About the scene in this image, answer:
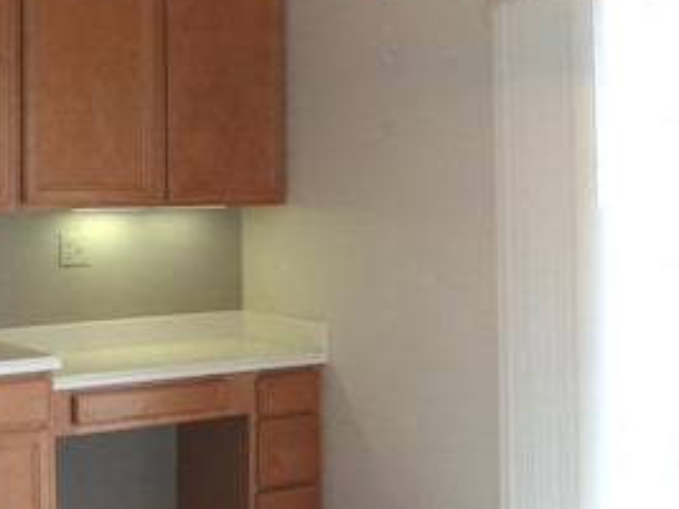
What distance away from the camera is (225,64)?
428cm

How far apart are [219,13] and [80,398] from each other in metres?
1.50

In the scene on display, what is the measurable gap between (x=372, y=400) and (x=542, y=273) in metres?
1.00

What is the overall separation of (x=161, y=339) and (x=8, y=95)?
1215 mm

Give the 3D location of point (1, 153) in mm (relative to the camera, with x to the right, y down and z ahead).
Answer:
(-1130, -334, 3772)

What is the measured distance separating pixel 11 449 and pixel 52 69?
1.26 metres

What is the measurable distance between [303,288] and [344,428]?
0.55m

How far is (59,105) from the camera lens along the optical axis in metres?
3.88

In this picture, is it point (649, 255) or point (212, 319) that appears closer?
point (649, 255)

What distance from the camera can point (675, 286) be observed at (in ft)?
10.6

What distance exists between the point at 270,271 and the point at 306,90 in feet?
2.45

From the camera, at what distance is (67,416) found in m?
3.79

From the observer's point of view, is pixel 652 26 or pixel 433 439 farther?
pixel 433 439

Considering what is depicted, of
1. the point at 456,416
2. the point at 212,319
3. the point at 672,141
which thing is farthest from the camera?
the point at 212,319

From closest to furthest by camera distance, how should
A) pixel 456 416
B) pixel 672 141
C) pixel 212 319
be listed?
pixel 672 141
pixel 456 416
pixel 212 319

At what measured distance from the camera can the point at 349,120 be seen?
4.15 metres

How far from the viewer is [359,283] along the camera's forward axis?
4149 millimetres

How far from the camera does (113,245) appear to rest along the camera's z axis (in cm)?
440

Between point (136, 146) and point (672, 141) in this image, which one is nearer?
point (672, 141)

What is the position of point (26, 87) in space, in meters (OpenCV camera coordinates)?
(-1.06, -0.56, 3.80)

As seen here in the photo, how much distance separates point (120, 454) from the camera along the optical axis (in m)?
4.42

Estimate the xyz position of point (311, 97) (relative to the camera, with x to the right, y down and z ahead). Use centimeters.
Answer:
(-11, -59, 434)

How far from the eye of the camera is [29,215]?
419cm
